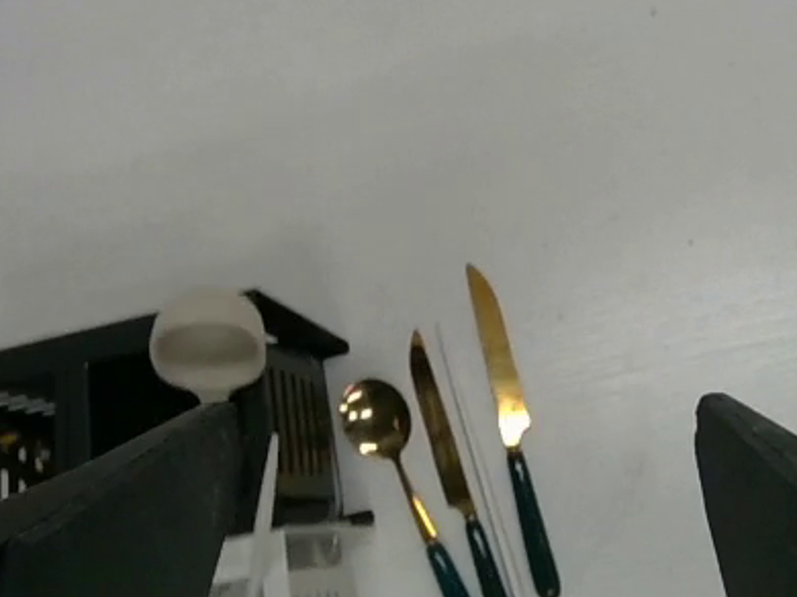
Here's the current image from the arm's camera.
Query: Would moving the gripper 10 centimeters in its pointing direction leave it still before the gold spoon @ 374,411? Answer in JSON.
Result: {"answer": true}
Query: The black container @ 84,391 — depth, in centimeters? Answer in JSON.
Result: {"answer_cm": 36.4}
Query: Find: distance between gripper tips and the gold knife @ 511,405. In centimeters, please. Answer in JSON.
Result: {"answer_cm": 31.5}
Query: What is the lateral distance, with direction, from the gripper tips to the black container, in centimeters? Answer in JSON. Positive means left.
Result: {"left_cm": 18.0}
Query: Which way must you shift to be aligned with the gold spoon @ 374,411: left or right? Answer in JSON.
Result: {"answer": "left"}
